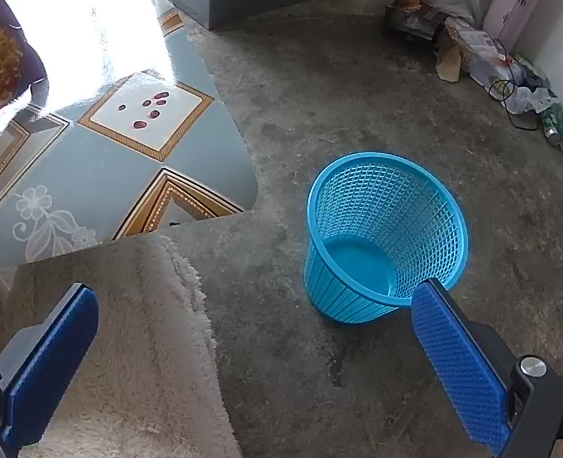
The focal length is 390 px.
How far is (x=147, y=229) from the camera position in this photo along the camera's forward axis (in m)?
0.189

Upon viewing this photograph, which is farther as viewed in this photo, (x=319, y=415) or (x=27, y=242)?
(x=319, y=415)

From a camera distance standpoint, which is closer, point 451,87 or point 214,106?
point 214,106

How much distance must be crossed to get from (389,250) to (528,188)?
54.6 cm

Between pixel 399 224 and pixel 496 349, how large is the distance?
63.1 centimetres

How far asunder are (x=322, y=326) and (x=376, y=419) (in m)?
0.198

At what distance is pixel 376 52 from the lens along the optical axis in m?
1.126

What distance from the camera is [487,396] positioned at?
0.238ft

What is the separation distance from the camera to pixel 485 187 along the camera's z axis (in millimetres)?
907

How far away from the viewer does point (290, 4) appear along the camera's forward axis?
1.195 metres

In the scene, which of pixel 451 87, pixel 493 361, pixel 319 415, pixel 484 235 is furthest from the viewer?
pixel 451 87

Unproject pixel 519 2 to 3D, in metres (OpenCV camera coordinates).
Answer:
(0.893, -0.777, 1.033)

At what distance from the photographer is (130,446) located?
18.3 cm

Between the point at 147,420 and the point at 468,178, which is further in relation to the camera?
the point at 468,178

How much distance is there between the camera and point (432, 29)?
1.065m

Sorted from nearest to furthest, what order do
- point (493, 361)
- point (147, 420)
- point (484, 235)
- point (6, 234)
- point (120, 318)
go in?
point (493, 361)
point (6, 234)
point (147, 420)
point (120, 318)
point (484, 235)

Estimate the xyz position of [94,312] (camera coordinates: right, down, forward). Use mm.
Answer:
(-56, 27, 107)

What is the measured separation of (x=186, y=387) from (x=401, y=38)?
1.293 meters

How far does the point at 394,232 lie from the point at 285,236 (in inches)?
8.26

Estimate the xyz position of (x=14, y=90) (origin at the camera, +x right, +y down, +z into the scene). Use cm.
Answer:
(-18.5, -9.1, 21.0)

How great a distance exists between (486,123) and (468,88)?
168 millimetres

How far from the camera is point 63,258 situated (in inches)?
9.63

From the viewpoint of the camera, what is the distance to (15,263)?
16.5 centimetres
